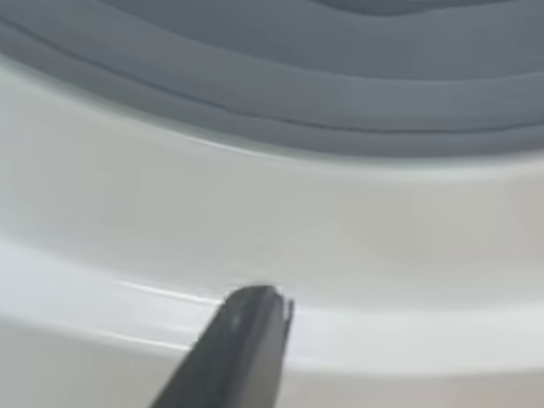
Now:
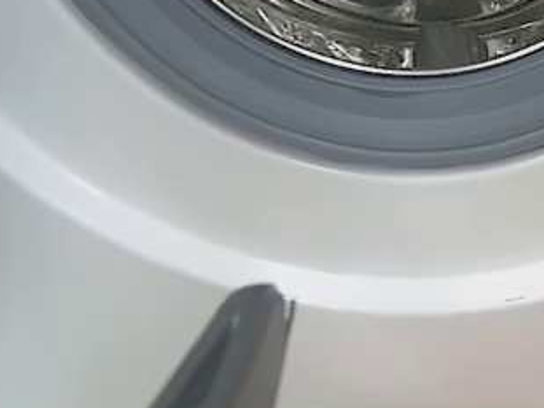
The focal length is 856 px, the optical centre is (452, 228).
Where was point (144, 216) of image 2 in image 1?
out of view
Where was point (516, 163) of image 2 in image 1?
out of view
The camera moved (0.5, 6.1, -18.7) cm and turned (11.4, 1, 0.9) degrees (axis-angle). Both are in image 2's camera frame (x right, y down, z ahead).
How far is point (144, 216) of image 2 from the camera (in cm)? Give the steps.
Same point in image 1: out of view, so can't triangulate
Depth ≈ 44.4 cm
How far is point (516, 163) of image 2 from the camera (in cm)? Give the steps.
Same point in image 1: out of view, so can't triangulate
Depth ≈ 45.1 cm
